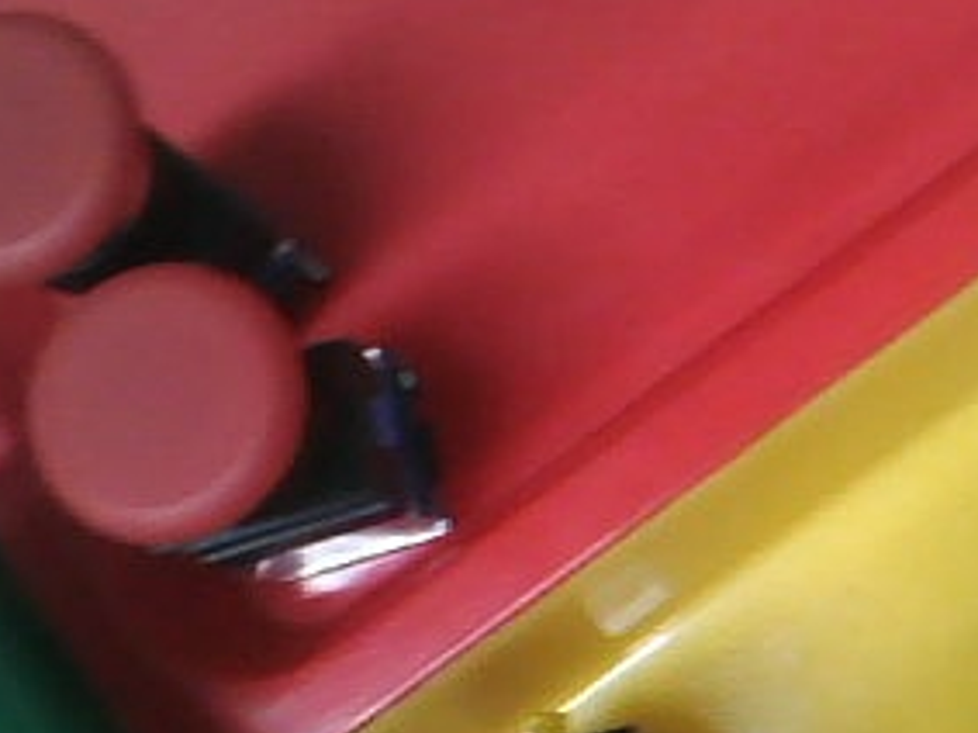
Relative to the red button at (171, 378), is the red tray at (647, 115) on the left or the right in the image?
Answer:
right
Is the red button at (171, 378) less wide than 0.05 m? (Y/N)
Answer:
Y
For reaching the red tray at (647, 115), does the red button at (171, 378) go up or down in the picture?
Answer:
up
